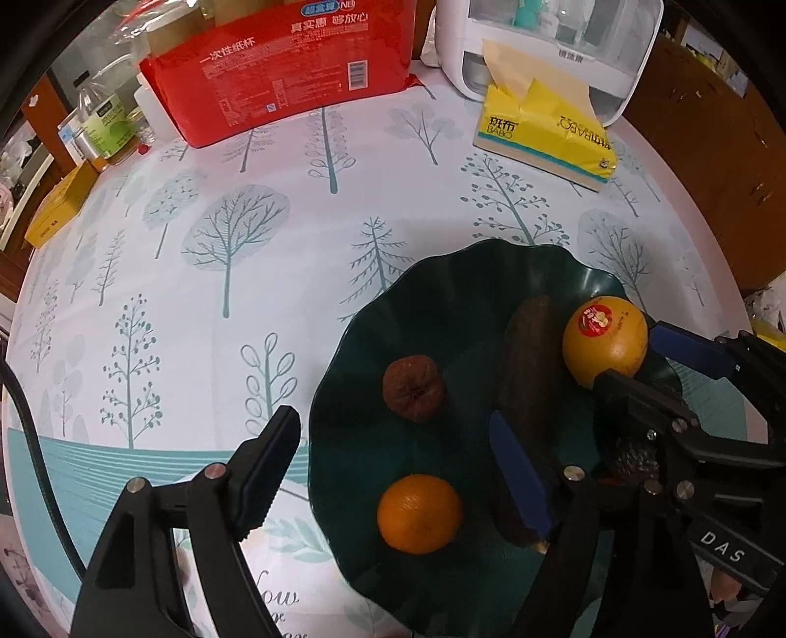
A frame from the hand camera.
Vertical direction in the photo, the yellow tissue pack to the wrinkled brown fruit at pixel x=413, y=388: down.
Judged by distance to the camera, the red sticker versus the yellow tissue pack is closer.
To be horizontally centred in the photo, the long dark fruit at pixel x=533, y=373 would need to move left.
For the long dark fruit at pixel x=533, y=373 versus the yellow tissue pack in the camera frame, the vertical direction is down.
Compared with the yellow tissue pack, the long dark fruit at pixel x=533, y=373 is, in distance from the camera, closer.
